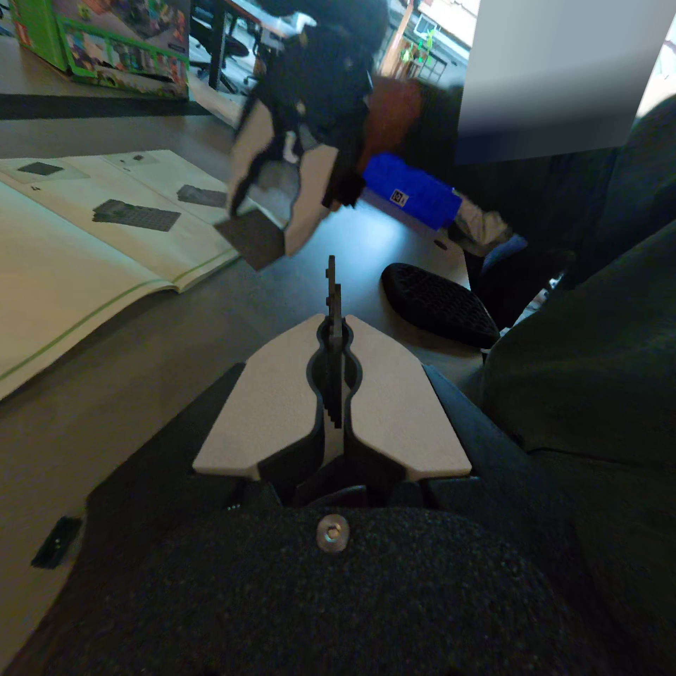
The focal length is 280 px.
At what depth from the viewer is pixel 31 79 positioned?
0.336 m

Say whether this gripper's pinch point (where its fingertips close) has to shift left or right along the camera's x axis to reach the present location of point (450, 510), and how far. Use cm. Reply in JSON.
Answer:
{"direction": "right", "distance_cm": 2.4}

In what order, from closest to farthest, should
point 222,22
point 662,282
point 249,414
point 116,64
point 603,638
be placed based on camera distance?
point 603,638, point 249,414, point 662,282, point 116,64, point 222,22

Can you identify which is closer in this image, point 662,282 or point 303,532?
point 303,532

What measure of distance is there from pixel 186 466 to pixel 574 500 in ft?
0.736

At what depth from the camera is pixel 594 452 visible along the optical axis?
18.0 centimetres

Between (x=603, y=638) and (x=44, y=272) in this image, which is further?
(x=44, y=272)

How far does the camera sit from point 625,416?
0.582 feet

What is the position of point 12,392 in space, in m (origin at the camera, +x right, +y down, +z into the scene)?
(-0.163, 0.027, 0.142)

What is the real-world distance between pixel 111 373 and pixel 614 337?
0.348 m

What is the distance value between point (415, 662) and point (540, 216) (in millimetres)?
388

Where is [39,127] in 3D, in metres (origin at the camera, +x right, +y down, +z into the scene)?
(-0.299, -0.212, 0.285)

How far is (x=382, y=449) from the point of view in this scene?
0.068 m

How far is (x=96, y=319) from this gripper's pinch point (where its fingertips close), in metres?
0.143

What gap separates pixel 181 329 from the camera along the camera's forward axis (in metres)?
0.207

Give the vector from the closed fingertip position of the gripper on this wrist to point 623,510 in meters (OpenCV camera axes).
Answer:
(0.158, 0.104, 0.012)

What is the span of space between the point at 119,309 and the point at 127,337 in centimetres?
1.9

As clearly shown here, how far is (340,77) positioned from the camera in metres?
0.198

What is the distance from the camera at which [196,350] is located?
0.658ft

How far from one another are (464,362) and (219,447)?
1.096 feet

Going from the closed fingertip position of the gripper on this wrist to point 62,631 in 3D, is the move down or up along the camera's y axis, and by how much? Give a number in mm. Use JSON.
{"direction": "down", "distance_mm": 52}

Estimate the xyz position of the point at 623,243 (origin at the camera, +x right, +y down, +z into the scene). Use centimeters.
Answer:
(27.4, -9.1, 27.2)

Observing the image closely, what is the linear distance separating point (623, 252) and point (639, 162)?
8.2 centimetres

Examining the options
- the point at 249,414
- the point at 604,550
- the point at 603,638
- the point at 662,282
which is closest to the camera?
the point at 603,638

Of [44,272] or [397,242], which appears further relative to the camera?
[397,242]

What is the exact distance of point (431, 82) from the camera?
0.262 metres

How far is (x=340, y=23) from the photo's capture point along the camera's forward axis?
0.563 ft
